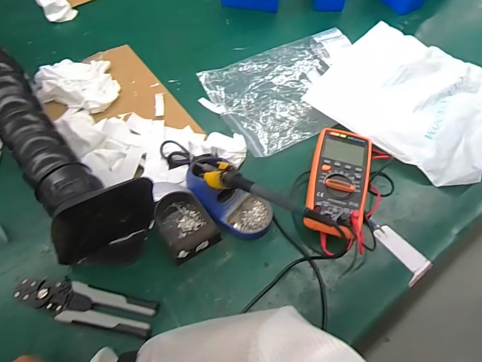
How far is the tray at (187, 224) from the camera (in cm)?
50.0
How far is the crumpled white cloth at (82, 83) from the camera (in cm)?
66.9
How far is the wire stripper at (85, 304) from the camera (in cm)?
44.6
